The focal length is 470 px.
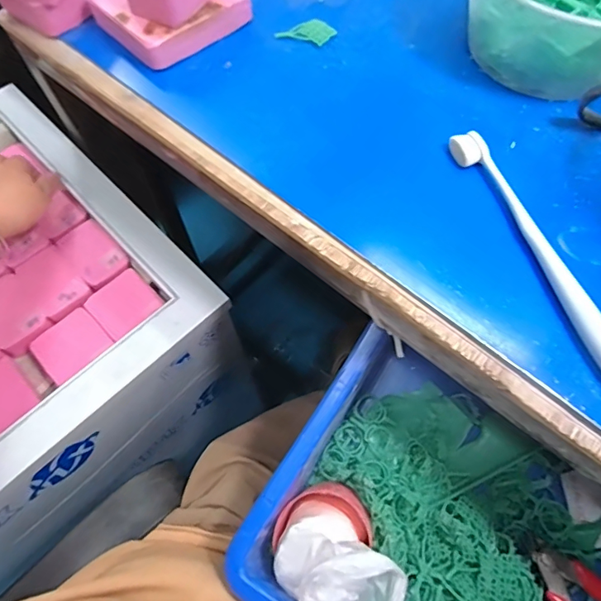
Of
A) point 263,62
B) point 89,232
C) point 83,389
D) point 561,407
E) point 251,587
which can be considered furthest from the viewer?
point 89,232

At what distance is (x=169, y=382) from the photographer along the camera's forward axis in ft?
1.567

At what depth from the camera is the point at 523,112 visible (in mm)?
327

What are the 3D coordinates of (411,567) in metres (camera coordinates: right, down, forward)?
(0.076, 0.181, 0.331)

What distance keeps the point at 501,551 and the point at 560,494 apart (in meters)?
0.060

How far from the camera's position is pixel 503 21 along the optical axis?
0.970 ft

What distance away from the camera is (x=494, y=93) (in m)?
0.335

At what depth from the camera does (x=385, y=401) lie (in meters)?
0.377

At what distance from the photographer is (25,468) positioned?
380 mm

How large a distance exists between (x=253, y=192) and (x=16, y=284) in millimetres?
297

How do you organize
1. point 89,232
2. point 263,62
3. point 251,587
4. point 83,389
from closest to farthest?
point 251,587 < point 263,62 < point 83,389 < point 89,232

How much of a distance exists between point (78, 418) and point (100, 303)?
11.9 centimetres

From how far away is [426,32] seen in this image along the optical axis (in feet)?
1.198

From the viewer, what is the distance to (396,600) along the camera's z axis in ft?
0.923

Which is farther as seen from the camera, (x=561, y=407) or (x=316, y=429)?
(x=316, y=429)

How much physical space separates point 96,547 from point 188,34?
39.1 centimetres

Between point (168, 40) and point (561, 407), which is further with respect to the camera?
point (168, 40)

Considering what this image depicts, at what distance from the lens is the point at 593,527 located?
0.337 m

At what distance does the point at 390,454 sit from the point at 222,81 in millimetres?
308

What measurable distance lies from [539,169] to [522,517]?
0.798 feet

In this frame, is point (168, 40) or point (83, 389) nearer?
point (168, 40)

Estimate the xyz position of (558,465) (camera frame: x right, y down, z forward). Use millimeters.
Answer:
(188, 119, 346)

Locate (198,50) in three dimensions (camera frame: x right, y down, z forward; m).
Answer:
(-0.079, -0.195, 0.353)
